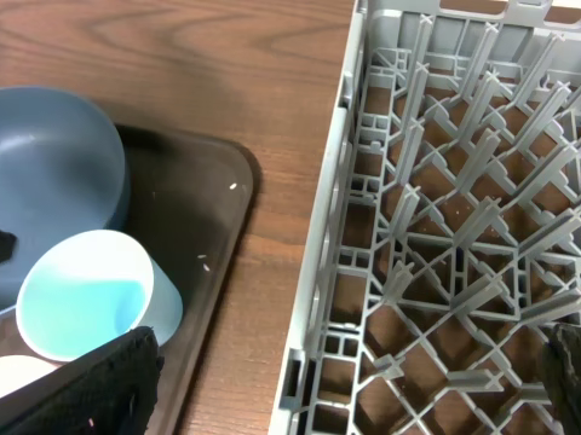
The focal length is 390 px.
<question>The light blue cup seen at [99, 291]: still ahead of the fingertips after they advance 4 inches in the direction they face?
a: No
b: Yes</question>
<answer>b</answer>
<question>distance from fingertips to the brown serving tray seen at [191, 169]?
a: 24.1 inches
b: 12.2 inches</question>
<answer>b</answer>
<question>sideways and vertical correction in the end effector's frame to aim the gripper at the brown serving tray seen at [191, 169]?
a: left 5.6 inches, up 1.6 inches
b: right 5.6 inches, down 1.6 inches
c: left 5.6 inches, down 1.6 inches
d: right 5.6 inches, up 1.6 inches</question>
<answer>c</answer>
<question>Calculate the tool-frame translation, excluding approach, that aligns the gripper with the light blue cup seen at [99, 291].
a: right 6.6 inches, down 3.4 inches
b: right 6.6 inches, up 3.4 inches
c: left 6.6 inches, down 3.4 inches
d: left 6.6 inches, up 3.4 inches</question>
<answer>c</answer>
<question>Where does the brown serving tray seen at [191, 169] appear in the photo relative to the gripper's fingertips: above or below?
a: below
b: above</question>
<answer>b</answer>
